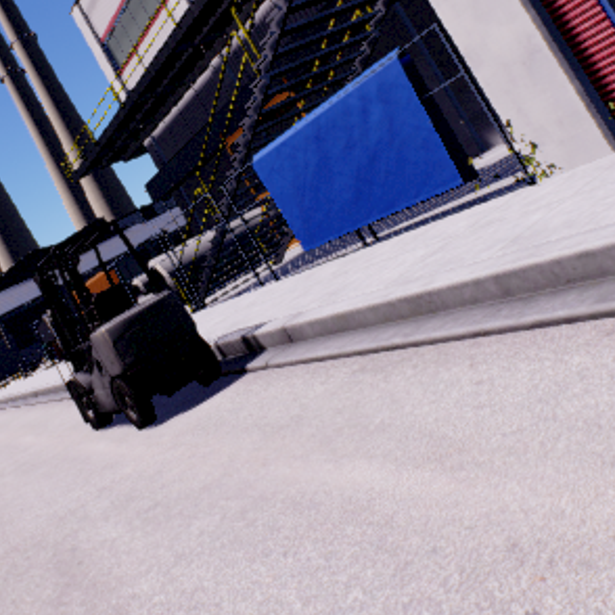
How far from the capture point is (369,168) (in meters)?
9.79

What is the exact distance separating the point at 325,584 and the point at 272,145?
9.20m

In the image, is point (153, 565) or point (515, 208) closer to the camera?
point (153, 565)

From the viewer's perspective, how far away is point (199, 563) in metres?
3.51

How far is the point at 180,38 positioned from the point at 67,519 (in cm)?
1758

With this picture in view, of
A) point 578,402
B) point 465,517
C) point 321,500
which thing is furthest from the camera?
point 321,500

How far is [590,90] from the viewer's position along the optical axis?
7157mm

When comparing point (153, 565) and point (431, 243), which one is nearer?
point (153, 565)

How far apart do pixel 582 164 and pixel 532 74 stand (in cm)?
109

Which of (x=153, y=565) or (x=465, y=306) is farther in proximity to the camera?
(x=465, y=306)

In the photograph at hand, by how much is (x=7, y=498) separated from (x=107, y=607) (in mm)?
4727

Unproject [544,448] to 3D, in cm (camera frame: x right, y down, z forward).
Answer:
(90, 52, 295)

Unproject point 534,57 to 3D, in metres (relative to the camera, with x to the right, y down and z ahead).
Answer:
(2.34, -2.67, 7.18)

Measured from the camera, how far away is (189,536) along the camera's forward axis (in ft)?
12.8

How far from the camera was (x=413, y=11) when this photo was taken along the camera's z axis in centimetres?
1740

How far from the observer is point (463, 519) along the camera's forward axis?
276 cm

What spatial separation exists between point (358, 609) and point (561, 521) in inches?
28.9

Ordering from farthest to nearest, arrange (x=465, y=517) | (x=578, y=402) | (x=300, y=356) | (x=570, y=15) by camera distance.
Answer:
1. (x=570, y=15)
2. (x=300, y=356)
3. (x=578, y=402)
4. (x=465, y=517)

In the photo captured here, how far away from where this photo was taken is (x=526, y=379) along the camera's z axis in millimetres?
3656

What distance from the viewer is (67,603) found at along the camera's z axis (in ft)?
12.7

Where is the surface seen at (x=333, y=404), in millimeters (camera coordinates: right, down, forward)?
(135, 622, 4828)

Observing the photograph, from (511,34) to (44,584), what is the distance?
6673 millimetres

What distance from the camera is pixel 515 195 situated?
7484 millimetres
